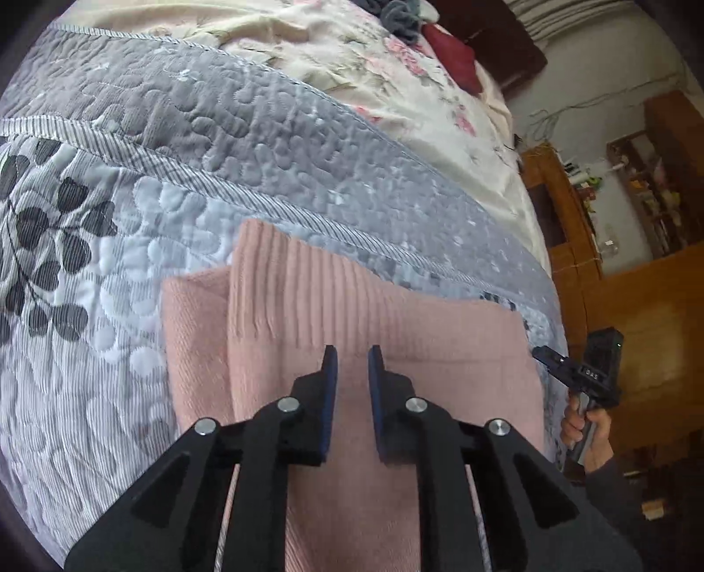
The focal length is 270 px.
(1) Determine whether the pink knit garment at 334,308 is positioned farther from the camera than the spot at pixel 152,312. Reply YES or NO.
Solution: YES
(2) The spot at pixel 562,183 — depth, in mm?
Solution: 1494
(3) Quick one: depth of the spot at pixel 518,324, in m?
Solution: 0.381
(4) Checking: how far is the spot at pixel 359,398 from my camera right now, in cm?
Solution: 15.7
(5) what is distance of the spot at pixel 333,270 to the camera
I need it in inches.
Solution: 7.3
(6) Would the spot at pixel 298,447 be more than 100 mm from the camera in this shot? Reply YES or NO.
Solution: NO
